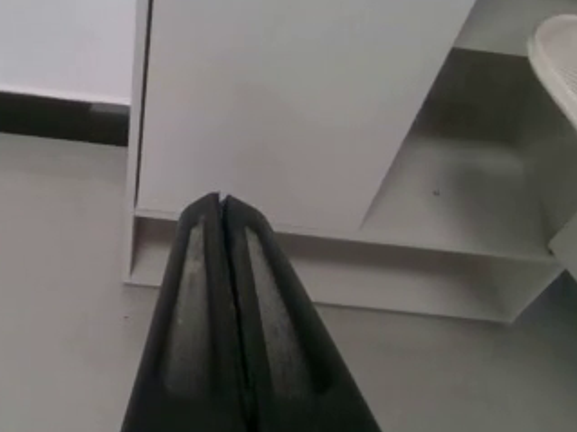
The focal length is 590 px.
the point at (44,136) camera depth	89.3 cm
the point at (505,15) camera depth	68.4 cm
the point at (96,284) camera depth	76.3 cm
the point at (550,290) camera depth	97.7 cm
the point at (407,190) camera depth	82.3 cm
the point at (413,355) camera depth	84.6 cm
